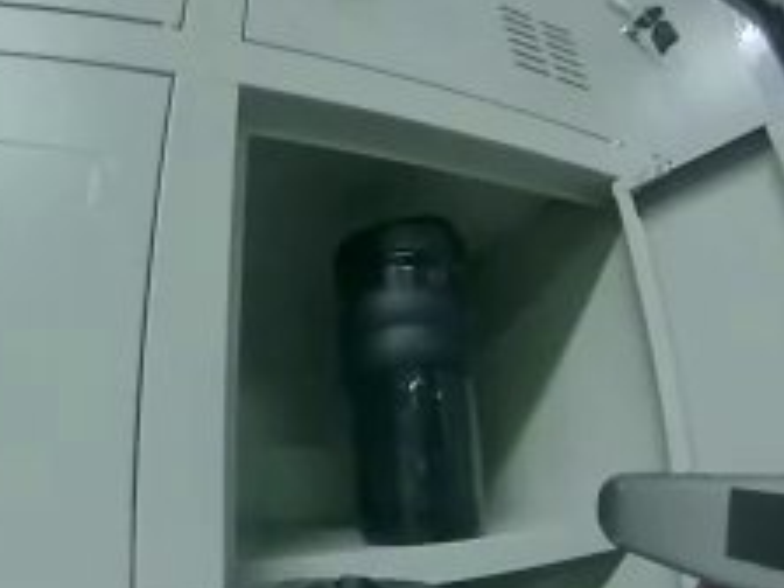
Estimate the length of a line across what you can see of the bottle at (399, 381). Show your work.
Physical span ≈ 7.5 cm
Opposite edges: (345, 386), (471, 376)
Span in pixels = √((471 − 345)² + (386 − 376)²) = 126 px
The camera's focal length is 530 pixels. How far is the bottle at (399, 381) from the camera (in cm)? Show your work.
Distance from the camera = focal length × physical span / span in pixels = 530 × 7.5 / 126 = 31.5 cm
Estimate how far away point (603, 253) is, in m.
0.350
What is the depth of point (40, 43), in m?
0.206
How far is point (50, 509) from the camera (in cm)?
15.9
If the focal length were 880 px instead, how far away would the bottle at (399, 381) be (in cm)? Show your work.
Distance from the camera = focal length × physical span / span in pixels = 880 × 7.5 / 126 = 52.4 cm
